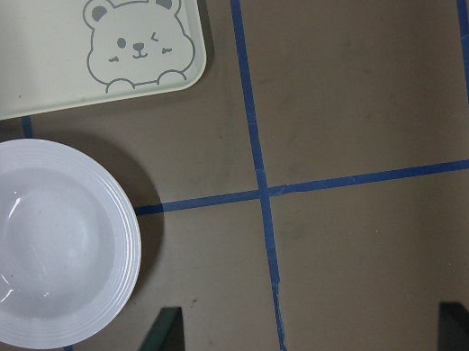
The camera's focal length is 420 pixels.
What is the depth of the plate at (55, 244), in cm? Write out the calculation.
Physical size ~ 21.8 cm
Edges: (64, 145), (64, 346)
Apparent size = 346 - 145 = 201 px
Depth = focal length * physical size / apparent size = 420 * 21.8 / 201 = 45.6 cm
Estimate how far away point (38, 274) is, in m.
0.47
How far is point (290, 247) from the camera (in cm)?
46.9
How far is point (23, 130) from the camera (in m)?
0.46
